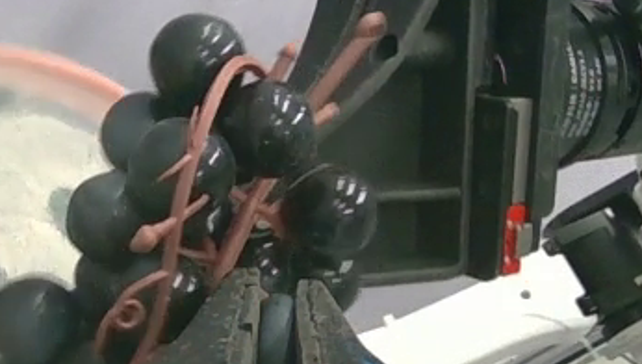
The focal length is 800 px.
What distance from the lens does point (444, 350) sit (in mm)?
532

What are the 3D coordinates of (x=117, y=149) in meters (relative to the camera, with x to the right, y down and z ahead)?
(-0.036, -0.006, 0.141)

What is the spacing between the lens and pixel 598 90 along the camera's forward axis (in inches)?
9.76

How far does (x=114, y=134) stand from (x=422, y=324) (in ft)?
1.395

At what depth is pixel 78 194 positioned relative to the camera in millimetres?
136

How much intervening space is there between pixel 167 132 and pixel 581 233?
463 mm

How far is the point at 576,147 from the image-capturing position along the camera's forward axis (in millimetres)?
257

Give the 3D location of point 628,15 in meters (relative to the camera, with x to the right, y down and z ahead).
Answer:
(0.098, -0.053, 0.260)

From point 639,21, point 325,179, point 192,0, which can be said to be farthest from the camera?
point 192,0

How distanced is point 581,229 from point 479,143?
14.14 inches

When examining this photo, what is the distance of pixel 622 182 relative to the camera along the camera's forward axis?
55.5cm

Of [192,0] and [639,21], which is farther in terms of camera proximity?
[192,0]

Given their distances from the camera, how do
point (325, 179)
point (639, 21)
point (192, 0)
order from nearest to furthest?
1. point (325, 179)
2. point (639, 21)
3. point (192, 0)

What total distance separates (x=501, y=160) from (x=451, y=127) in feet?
0.052

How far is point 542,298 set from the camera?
544 millimetres

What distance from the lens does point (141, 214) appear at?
5.26 inches

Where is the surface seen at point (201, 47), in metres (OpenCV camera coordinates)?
(-0.021, -0.024, 0.142)

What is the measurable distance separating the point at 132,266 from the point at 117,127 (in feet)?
0.083

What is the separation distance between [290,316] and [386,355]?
1.385 feet

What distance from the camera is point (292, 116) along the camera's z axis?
0.472 ft

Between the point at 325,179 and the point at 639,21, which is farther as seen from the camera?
the point at 639,21

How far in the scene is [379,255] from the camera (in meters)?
0.219
